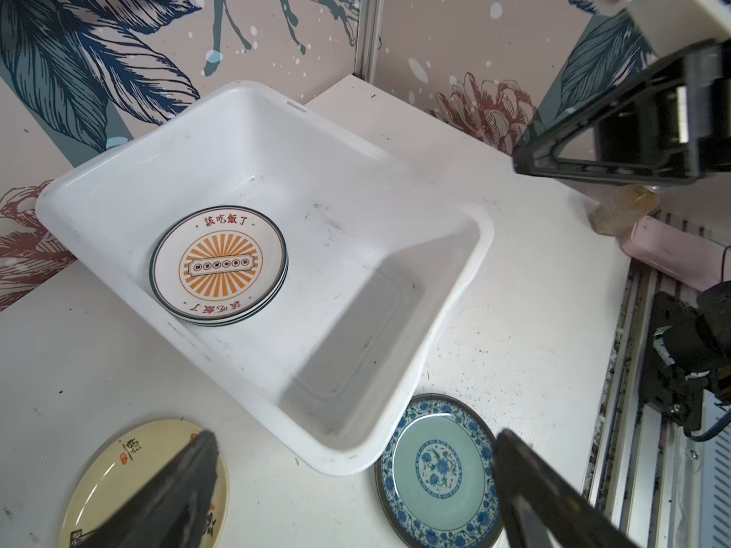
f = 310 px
pixel of the pale yellow plate - (131,474)
camera-nearest of the spot at pixel (213,223) and the spot at pixel (445,210) - the spot at pixel (445,210)
the spot at pixel (542,210) camera range - 24 in
